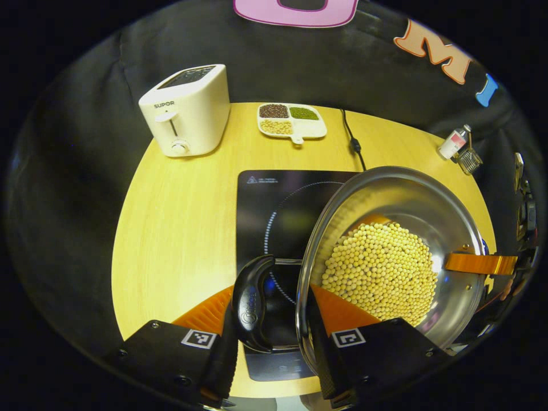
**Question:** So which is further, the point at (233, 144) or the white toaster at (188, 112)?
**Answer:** The point at (233, 144).

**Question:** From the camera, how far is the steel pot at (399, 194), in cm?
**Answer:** The depth is 17.0 cm.

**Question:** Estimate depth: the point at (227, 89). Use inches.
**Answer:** Roughly 13.3 in from the viewpoint.

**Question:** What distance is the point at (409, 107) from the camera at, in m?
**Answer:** It's roughly 0.374 m from the lens.

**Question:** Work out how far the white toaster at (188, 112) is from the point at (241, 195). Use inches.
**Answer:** Estimated: 7.0 in.

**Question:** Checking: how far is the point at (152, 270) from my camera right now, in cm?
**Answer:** Approximately 22.5 cm.

